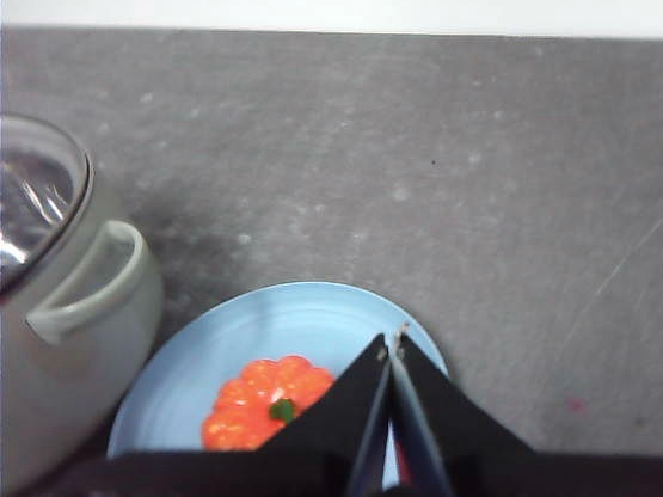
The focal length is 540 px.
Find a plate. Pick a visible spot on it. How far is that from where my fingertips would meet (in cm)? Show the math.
Where the fingertips would meet: at (391, 347), depth ≈ 13.4 cm
Plate: at (180, 394), depth ≈ 35.0 cm
Forward = object depth − fingertip depth = 35.0 − 13.4 = 21.6 cm
Right of the fingertips ≈ -13.6 cm
Down from the fingertips ≈ 7.2 cm
Distance = √(forward² + right² + down²) = √(21.6² + (-13.6)² + 7.2²) = 26.5 cm
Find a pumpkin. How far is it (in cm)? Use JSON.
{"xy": [265, 404], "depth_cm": 28.7}
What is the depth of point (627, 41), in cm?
67.6
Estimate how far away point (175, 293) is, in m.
0.424
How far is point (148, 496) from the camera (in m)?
0.051
